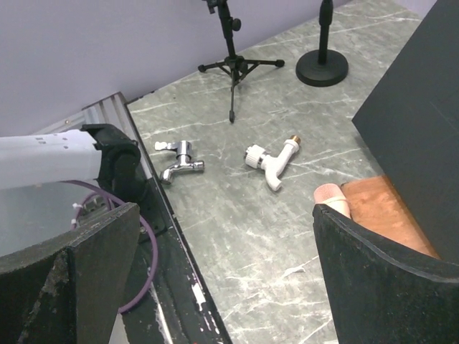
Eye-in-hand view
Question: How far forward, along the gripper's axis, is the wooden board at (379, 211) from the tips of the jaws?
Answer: around 17.0 cm

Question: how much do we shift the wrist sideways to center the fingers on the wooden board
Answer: 21.8 cm right

